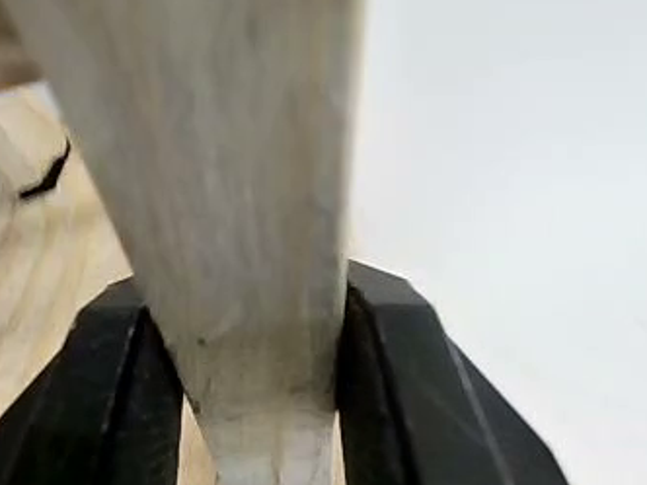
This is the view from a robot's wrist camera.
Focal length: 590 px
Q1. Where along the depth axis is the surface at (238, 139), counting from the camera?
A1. Roughly 5.3cm.

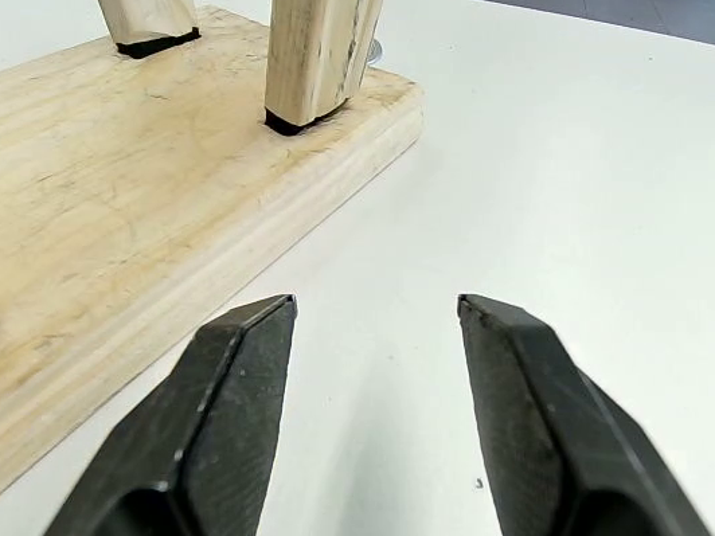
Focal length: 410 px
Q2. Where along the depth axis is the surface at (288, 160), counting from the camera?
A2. Roughly 15.8cm.

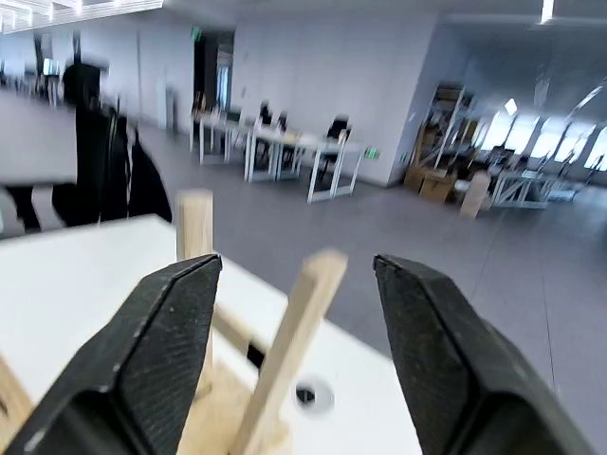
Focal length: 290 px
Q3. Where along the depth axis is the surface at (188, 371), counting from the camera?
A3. Roughly 7.3cm.

